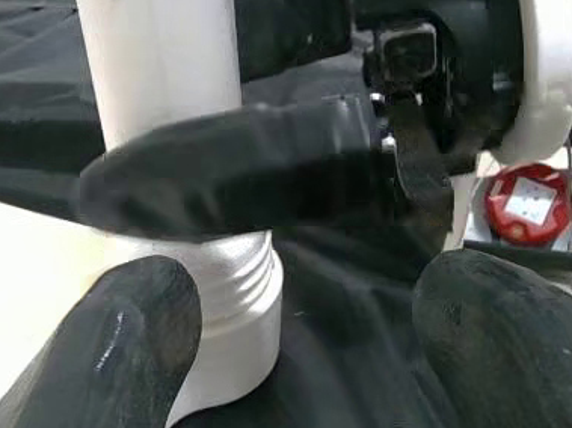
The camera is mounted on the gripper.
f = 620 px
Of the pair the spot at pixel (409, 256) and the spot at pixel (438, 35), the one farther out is the spot at pixel (409, 256).
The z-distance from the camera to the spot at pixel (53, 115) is 27.4 centimeters.
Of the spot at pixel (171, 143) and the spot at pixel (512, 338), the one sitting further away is the spot at pixel (171, 143).
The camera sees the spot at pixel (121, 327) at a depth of 7.0 centimeters.
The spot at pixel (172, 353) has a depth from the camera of 9.0 centimeters.
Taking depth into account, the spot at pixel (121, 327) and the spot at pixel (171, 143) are 6.7 centimeters apart.
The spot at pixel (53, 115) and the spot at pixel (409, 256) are 16.7 centimeters apart.
